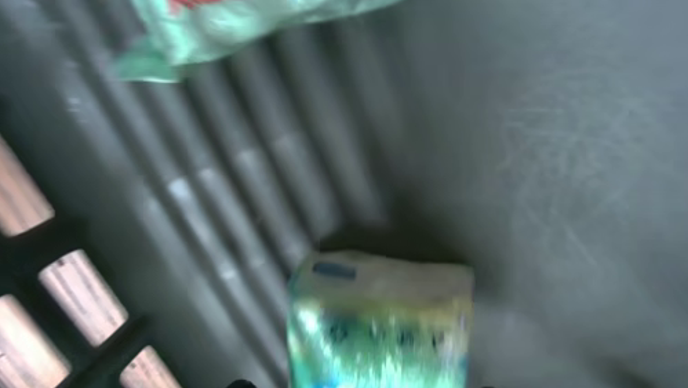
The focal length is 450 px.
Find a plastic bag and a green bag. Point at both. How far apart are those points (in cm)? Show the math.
Plastic bag: pixel (381, 309), depth ~ 11.4 cm
Green bag: pixel (200, 28), depth ~ 8.8 cm
Offset in the image plane ~ 7.0 cm
Depth offset = 11.4 - 8.8 = 2.6 cm
Total distance = sqrt(offset in the image plane**2 + depth offset**2) = sqrt(7.0**2 + 2.6**2) = 7.5 cm
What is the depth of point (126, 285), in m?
0.137
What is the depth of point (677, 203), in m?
0.120
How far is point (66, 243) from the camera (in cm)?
12.3
